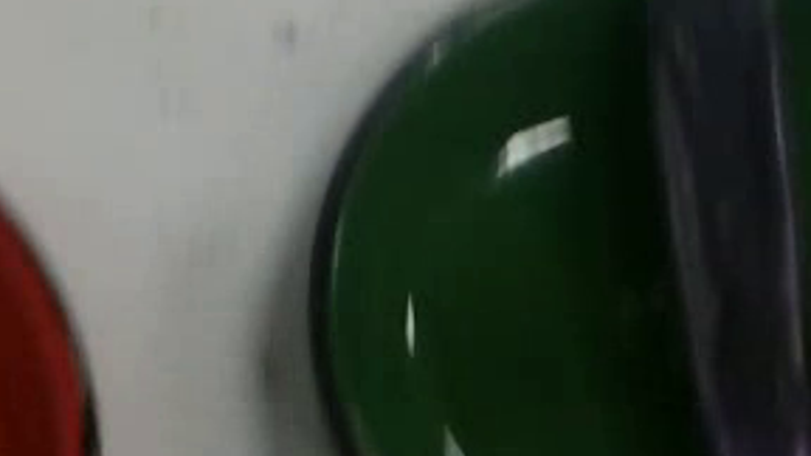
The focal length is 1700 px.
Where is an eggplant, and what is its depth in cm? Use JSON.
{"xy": [711, 7], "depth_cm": 45.6}
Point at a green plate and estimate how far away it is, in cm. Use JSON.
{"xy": [491, 311], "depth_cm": 44.8}
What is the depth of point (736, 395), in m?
0.418
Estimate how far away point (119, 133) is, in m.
0.461
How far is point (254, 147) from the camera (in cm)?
46.5
